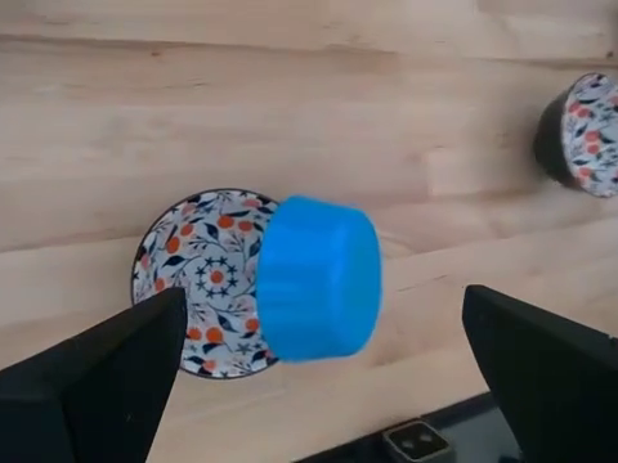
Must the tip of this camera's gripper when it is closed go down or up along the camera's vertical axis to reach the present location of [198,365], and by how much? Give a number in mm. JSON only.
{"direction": "down", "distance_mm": 64}

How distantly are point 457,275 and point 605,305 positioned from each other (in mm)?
239

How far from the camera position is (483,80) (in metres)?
0.428

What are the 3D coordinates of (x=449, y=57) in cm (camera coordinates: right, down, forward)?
(13.6, -16.9, 41.0)

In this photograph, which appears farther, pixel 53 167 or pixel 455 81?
pixel 455 81

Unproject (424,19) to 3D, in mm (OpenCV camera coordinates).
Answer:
(108, -199, 397)

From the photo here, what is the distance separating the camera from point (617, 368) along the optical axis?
66 millimetres

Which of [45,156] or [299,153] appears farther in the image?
[299,153]

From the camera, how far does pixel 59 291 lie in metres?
0.268

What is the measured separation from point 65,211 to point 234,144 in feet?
0.420

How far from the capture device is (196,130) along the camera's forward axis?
30.7 centimetres

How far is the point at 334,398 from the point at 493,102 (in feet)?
1.087

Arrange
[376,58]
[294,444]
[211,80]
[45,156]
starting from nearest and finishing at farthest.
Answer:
[45,156], [211,80], [294,444], [376,58]

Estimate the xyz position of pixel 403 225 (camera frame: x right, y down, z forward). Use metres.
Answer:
(0.086, -0.005, 0.385)

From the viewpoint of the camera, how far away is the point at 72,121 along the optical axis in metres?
0.272

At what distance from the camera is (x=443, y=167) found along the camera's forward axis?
40.5 cm

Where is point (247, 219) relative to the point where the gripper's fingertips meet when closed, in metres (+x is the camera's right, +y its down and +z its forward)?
(-0.049, -0.029, 0.183)

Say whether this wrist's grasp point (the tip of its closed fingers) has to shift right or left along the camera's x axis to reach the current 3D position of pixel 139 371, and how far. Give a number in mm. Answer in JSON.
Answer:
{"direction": "left", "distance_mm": 38}

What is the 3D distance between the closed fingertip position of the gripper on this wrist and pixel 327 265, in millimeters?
132

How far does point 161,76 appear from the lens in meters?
0.296

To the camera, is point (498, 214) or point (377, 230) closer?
point (377, 230)

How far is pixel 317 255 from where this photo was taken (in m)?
0.243

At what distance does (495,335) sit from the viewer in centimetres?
9.5

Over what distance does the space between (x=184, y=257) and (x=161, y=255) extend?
21 millimetres

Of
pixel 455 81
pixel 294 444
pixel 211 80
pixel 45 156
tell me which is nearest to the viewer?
pixel 45 156

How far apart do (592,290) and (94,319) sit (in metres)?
0.531

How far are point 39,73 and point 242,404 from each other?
10.81 inches
